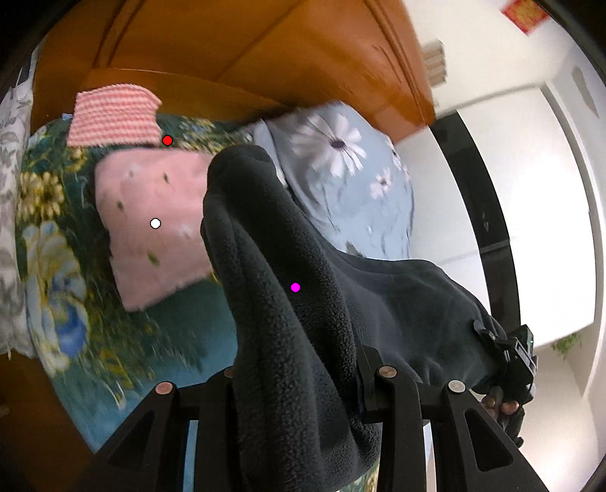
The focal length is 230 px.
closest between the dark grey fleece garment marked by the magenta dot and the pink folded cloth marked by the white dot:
The dark grey fleece garment
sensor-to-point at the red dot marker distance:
41.6 centimetres
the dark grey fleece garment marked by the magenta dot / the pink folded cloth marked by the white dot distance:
35.7 centimetres
